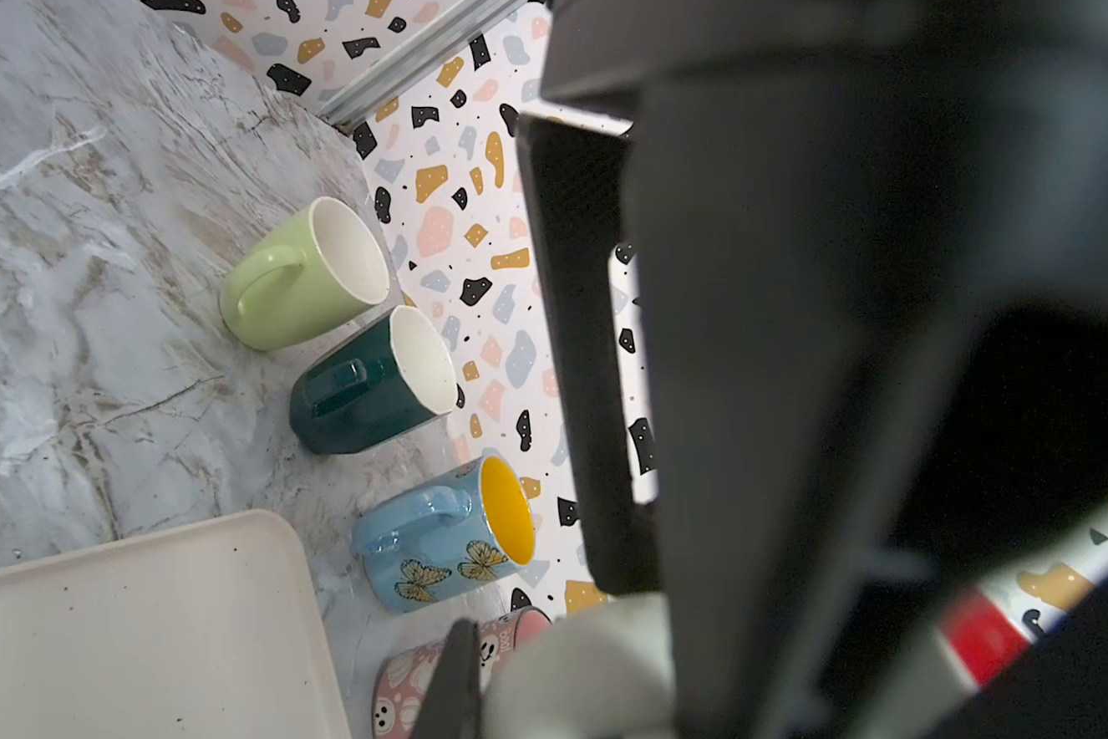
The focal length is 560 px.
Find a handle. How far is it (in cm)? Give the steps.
Position in the image: (429, 507)
Edge pixels: (353, 543), (465, 492)
Size in pixels = sqrt((465 - 353)**2 + (543 - 492)**2) = 123 px
Actual size ~ 8.3 cm
Depth = focal length * actual size / size in pixels = 560 * 8.3 / 123 = 37.8 cm
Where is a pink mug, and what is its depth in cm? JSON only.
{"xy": [401, 685], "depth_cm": 38.2}
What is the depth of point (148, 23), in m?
0.478
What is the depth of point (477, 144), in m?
0.706
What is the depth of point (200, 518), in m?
0.334
